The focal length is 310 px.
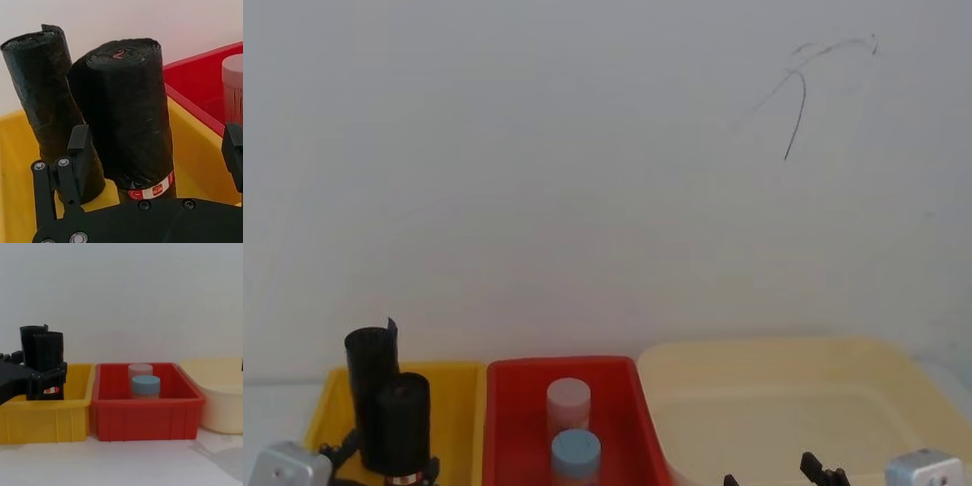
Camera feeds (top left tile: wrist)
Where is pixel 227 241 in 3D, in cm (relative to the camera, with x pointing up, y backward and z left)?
(-4.1, -10.5, -3.6)

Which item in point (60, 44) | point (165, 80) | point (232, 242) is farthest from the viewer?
point (165, 80)

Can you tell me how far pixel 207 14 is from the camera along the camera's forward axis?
0.472 meters

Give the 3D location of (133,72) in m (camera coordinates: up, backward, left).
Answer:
(0.026, -0.168, -0.006)

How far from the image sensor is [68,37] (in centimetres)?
40.8

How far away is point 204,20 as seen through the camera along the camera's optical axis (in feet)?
1.556

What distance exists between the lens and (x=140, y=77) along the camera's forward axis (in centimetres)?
17.1

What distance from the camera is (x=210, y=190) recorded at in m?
0.276

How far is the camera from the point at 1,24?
0.372 metres

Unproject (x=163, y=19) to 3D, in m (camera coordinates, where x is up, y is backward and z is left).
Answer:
(0.150, -0.448, -0.062)

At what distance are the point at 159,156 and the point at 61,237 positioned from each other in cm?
10.4

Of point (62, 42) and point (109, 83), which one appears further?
point (62, 42)

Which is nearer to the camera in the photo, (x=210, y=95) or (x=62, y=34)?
(x=62, y=34)

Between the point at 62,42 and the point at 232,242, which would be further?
the point at 62,42

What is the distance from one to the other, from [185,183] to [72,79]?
173 millimetres

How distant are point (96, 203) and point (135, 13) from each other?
0.262 m

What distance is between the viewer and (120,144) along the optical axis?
0.193 metres

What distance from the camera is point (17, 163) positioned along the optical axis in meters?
0.369

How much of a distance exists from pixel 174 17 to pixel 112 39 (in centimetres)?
10.2

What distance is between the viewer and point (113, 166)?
0.676 ft

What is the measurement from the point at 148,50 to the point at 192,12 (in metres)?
0.323

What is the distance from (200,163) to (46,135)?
136 mm

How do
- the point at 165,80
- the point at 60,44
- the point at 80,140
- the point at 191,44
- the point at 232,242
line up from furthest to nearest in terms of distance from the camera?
the point at 191,44 → the point at 165,80 → the point at 60,44 → the point at 80,140 → the point at 232,242
